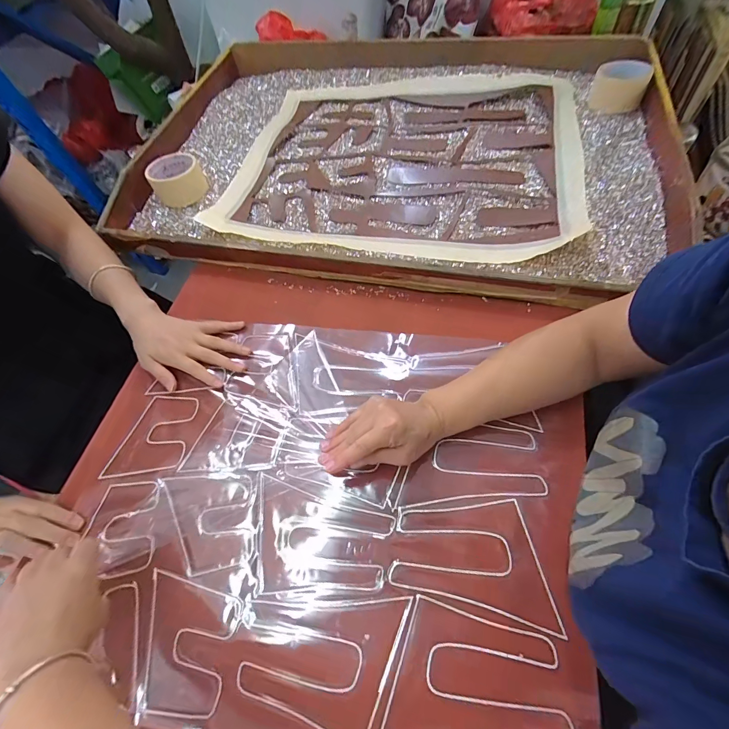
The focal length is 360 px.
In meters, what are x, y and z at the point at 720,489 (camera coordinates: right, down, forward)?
(0.194, 0.068, 0.197)

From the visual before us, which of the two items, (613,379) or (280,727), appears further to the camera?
(613,379)

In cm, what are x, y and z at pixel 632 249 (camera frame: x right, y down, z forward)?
(37.6, -16.1, 50.7)

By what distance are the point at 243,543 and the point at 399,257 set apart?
1.397ft

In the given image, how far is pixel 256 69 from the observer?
895 mm

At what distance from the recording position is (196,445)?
0.445 m

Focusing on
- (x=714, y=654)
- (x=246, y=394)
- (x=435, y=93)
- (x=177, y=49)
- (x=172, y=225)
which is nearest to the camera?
(x=714, y=654)

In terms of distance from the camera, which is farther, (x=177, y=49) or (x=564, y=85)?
(x=177, y=49)

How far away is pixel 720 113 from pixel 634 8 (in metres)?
0.696

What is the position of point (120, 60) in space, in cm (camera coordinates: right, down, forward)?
(-73.8, -91.7, 108.8)

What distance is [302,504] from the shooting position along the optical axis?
0.404m

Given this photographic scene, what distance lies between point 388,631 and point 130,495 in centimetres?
32.5

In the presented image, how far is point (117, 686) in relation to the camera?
0.331 meters

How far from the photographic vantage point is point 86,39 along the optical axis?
118.0cm

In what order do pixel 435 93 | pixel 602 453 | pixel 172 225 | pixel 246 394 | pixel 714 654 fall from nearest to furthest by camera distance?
pixel 714 654, pixel 602 453, pixel 246 394, pixel 172 225, pixel 435 93

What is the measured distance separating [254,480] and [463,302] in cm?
36.5

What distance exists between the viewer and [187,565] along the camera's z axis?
1.260 feet

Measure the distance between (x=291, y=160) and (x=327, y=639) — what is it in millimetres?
763

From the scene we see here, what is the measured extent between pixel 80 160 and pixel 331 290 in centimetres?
156.3

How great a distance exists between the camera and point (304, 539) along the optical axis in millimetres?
386

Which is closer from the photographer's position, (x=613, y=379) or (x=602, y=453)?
(x=602, y=453)

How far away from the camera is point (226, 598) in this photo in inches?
14.51

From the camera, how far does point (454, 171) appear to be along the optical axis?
62.3 cm
